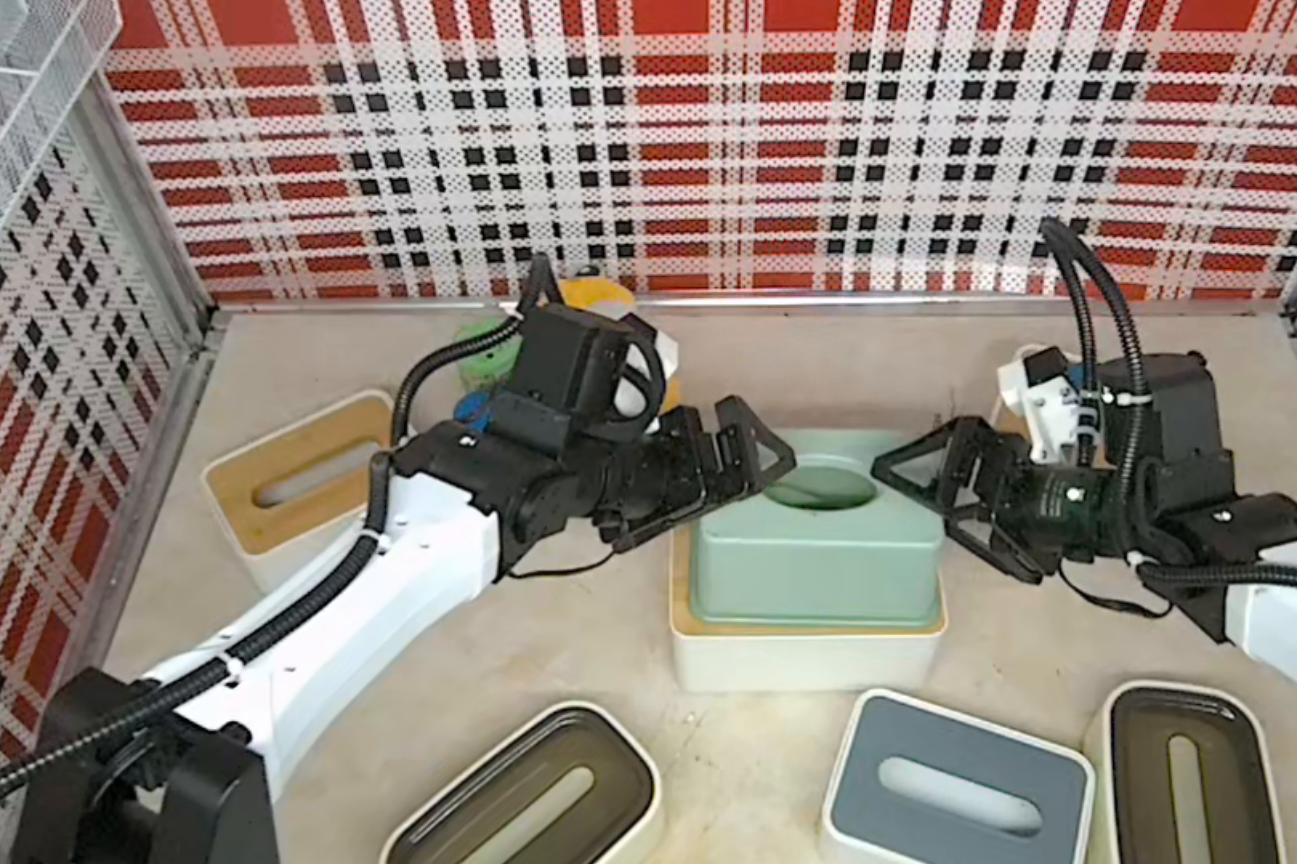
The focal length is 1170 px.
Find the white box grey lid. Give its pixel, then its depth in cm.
(927, 807), 87.4 cm
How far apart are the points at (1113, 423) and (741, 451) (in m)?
0.224
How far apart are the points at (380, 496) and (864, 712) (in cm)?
45.5
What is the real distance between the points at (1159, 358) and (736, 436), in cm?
26.1
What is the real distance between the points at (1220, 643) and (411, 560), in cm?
42.5
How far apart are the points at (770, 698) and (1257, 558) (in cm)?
45.5
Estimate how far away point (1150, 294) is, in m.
1.262
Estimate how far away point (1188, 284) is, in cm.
125.5
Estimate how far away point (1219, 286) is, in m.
1.262
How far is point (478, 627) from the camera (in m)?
1.000
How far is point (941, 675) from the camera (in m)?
0.954
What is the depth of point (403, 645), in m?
0.567
